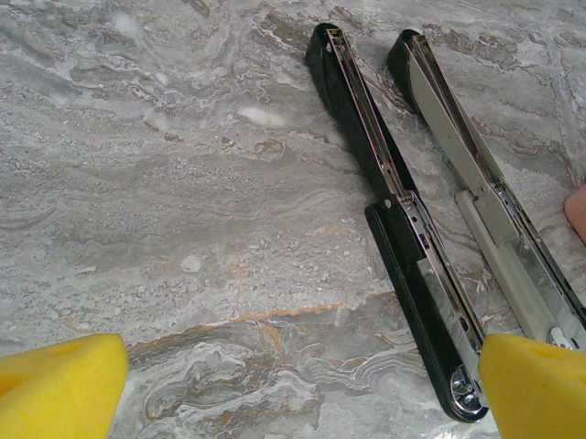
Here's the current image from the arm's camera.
Work out which of the spot at pixel (255, 76) and the spot at pixel (157, 219) is closer to the camera.
The spot at pixel (157, 219)

which one closer to camera, the spot at pixel (300, 44) or the spot at pixel (446, 305)?
The spot at pixel (446, 305)

Depth to the spot at pixel (288, 227), please. [m]
0.23 m

is the spot at pixel (345, 99) closer than 0.4 m to the camera
Write 1 for yes and 0 for no.
1

Find the depth of the spot at pixel (161, 174). [m]
0.22 m

How far are the spot at pixel (345, 99) and the spot at pixel (288, 227) from each other? [m]
0.10 m

